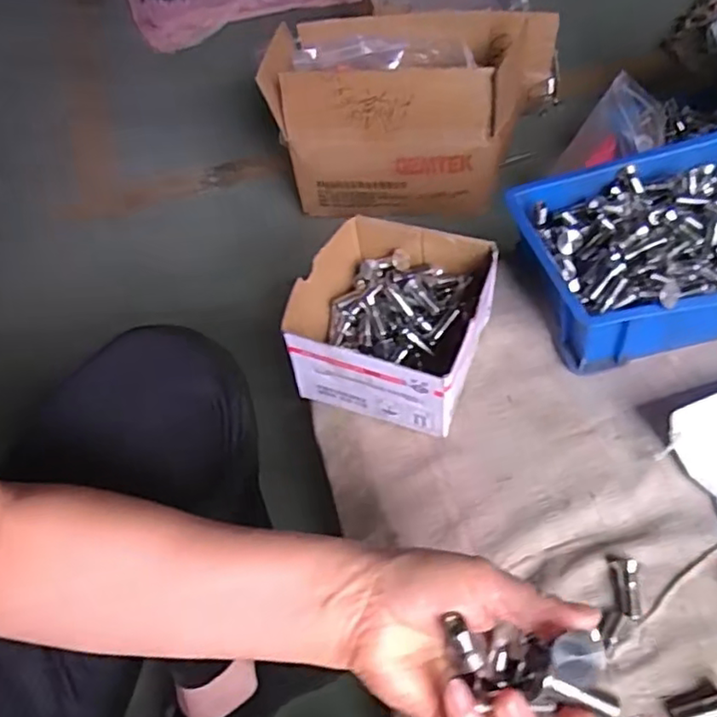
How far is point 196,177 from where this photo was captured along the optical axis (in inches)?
53.54

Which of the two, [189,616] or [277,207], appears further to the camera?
[277,207]

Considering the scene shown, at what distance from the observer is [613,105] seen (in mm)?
944

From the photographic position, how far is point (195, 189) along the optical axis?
1361 millimetres

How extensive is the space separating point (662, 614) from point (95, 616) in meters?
0.333

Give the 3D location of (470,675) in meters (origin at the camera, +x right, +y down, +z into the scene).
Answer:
(0.051, 0.144, 0.297)

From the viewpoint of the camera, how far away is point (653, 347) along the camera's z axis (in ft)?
1.722

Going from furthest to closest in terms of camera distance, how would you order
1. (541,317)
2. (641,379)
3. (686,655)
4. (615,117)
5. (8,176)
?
1. (8,176)
2. (615,117)
3. (541,317)
4. (641,379)
5. (686,655)

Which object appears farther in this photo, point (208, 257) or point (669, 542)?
point (208, 257)

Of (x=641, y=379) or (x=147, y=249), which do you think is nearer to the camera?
(x=641, y=379)

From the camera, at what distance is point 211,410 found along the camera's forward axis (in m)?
0.480

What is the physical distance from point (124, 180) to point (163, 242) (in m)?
0.180

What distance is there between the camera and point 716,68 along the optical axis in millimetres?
1322

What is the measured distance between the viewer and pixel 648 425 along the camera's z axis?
488 mm

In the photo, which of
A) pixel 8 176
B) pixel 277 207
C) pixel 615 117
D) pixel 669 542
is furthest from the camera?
pixel 8 176

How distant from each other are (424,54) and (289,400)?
0.717 metres

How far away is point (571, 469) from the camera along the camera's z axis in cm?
47.3

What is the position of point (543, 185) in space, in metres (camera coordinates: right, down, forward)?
(0.169, -0.159, 0.565)

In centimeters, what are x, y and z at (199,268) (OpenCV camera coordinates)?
(-34.7, -19.9, 140.7)

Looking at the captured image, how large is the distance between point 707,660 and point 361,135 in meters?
0.882

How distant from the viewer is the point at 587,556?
436 mm

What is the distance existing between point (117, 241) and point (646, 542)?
1.288 metres

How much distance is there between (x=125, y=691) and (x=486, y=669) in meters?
0.273
